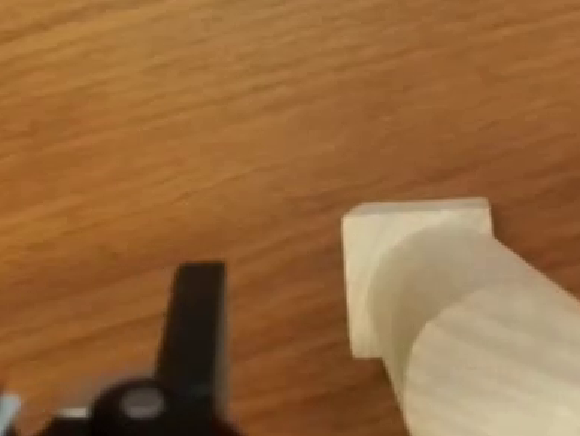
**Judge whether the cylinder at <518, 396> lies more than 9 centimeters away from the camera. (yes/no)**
yes

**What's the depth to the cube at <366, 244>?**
20.8 centimeters

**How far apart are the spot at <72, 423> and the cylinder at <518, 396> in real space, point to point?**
5.8 centimeters

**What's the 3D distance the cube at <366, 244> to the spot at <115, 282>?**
6.5 centimeters

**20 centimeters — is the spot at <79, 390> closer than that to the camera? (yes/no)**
no

